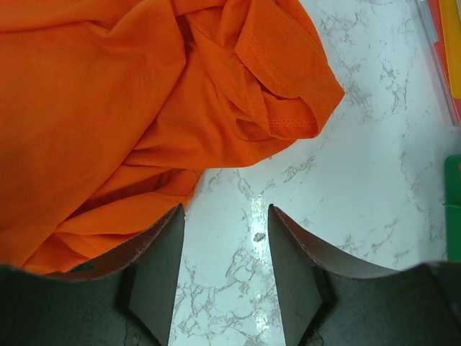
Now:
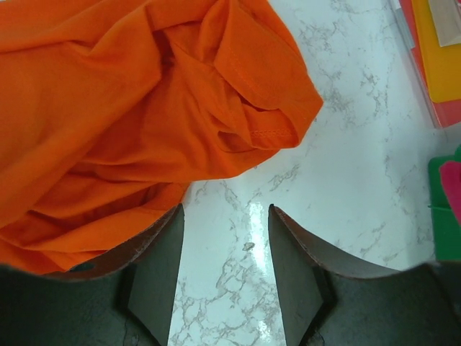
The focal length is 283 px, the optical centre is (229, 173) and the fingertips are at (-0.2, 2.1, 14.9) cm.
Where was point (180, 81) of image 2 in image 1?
[199, 66]
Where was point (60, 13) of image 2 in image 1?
out of view
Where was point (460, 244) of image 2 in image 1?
out of view
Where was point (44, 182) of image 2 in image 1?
[59, 163]
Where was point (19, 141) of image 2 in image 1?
[34, 121]
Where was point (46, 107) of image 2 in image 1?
[63, 88]
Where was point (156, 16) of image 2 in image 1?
out of view
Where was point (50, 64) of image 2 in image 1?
[67, 44]
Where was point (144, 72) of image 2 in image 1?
[163, 56]
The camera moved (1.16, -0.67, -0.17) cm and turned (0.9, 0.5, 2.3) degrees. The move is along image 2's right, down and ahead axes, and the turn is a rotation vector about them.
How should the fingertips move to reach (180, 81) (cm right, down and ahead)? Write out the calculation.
In image 1: (199, 66)
Lens distortion: small
Without the rotation = (199, 66) rotated by (-0.9, -0.5, -2.3) degrees = (193, 72)
Parallax in x = 193 - 180 = 13 px
Pixels from centre = 193 - 229 = -36 px
Depth = (focal length · move right - pixels from centre · move ahead) / parallax = (283 · 1.16 - (-36) · (-0.17)) / 13 = (328.28 - 6.12) / 13 = 322.16 / 13 = 24.8 cm
Right of the camera = (x - centre x) · depth / focal length = (180 - 229) · 24.8 / 283 = -4.3 cm
Down from the camera = (y - centre y) · depth / focal length = (81 - 173) · 24.8 / 283 = -8.1 cm
From the fingertips = (right, down, depth) - fingertips = (-4.3, -8.1, 24.8) - (-0.2, 2.1, 14.9) = (-4.1, -10.2, 9.9) cm
If I closed now, would that point be between the fingertips? no
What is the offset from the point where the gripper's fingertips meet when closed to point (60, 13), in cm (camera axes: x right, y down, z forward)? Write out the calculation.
In image 1: out of view, so can't triangulate
Depth ≈ 26.5 cm
Right of the camera ≈ -16.1 cm
Down from the camera ≈ -15.2 cm
From the fingertips = (right, down, depth) - fingertips = (-16.1, -15.2, 26.5) - (-0.2, 2.1, 14.9) = (-15.9, -17.3, 11.6) cm
If I closed now, would that point be between the fingertips? no
